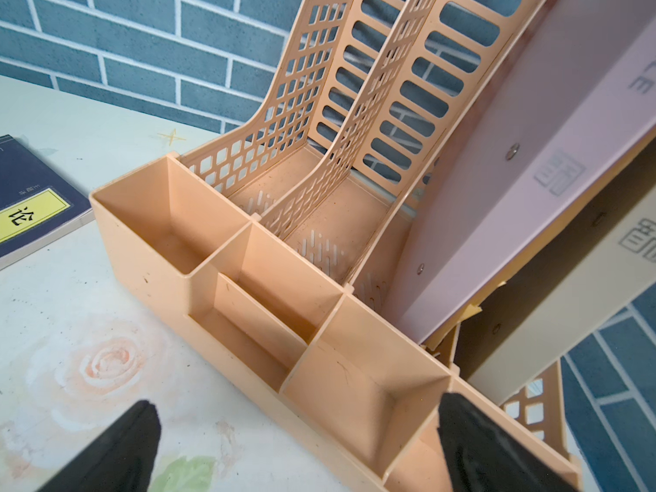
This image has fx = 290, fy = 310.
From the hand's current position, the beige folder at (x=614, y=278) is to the right.
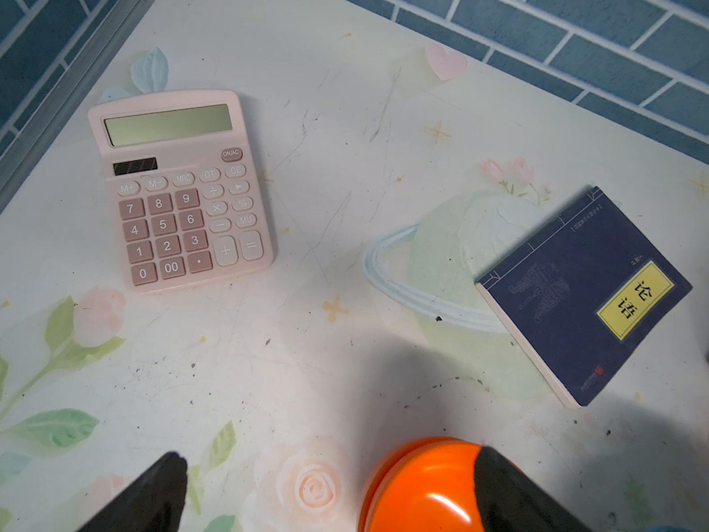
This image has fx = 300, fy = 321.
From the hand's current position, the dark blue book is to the right.
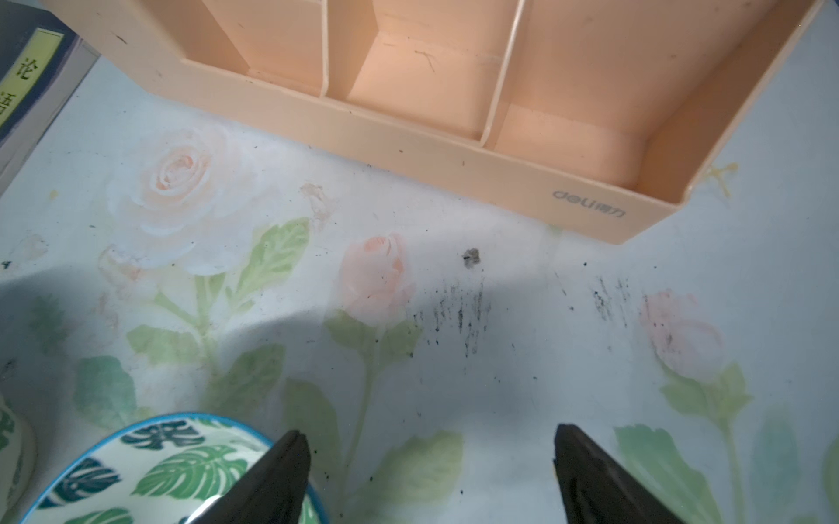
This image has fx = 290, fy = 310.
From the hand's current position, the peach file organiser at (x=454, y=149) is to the right.
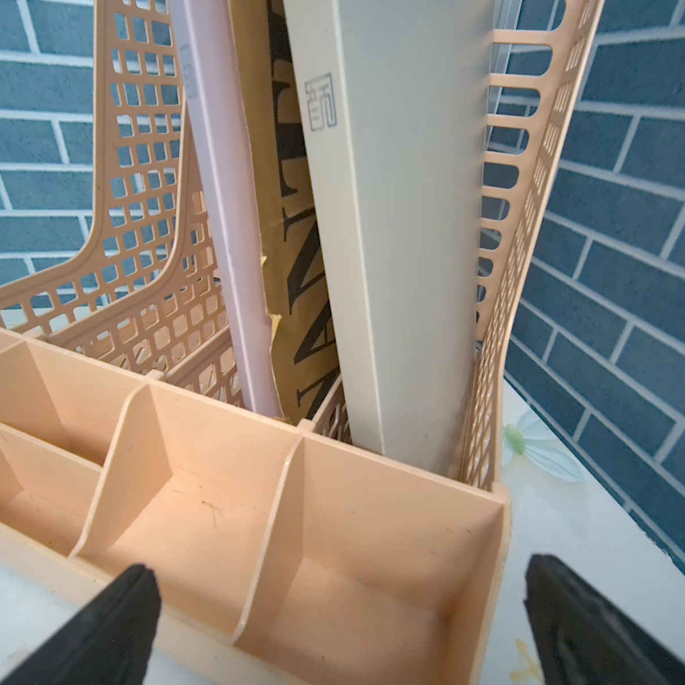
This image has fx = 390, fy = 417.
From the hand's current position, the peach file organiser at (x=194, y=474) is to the left.
